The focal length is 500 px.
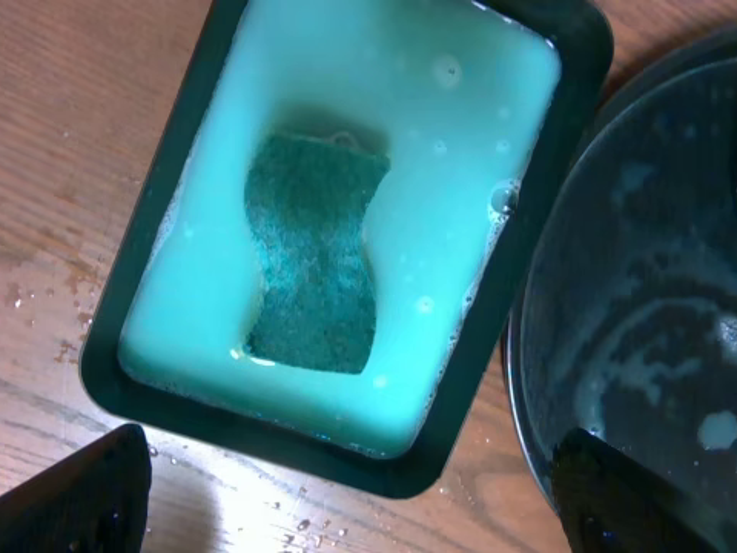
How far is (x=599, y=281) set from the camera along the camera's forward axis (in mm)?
304

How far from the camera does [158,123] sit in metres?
0.252

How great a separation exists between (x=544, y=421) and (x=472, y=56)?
21.8cm

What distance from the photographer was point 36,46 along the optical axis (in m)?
0.237

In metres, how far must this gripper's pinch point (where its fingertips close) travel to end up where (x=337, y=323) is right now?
0.167

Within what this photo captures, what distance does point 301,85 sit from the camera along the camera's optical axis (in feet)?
0.845

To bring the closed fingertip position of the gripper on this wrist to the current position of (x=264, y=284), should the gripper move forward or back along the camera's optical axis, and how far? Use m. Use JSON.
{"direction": "forward", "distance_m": 0.166}

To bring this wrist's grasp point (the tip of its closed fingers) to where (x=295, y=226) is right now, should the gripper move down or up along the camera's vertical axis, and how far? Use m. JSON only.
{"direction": "up", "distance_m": 0.059}

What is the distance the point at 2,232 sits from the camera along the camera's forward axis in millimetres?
243

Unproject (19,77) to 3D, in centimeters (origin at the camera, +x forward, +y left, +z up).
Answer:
(23.7, 17.2, 9.8)

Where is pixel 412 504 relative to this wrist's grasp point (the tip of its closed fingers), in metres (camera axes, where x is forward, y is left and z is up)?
(0.209, -0.031, -0.105)

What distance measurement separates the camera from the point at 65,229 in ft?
0.816

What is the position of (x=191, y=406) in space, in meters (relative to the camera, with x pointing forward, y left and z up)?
(0.259, 0.094, -0.068)

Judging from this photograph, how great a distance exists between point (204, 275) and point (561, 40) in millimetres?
231

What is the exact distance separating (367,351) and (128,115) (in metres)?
0.174

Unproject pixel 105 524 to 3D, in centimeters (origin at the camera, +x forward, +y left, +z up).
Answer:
(7.9, 4.3, -4.1)

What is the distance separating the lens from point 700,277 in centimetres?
31.7

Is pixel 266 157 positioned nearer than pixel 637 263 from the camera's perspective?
Yes

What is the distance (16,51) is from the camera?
0.773ft

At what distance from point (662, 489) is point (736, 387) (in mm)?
332

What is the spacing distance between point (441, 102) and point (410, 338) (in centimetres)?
13.1

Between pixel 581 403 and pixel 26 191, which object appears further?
pixel 581 403

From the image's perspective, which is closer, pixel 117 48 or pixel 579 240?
pixel 117 48

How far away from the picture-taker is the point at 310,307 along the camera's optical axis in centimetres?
25.7

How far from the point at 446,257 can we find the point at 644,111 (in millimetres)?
145
